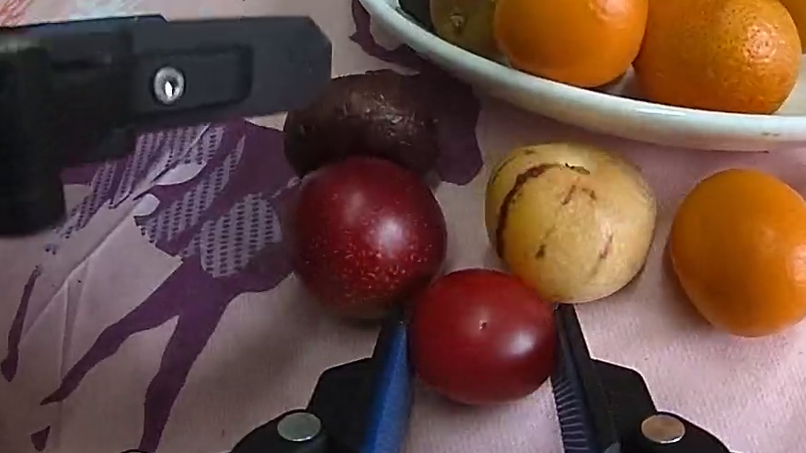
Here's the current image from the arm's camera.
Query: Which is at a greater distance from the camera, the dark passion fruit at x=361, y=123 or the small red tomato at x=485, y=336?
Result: The dark passion fruit.
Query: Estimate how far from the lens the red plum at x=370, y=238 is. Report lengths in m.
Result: 0.120 m.
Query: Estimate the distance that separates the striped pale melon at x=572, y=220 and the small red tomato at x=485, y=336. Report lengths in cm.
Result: 3.0 cm.
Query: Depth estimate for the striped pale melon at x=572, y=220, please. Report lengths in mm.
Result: 117 mm.
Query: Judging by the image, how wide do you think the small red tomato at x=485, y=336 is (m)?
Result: 0.030 m.
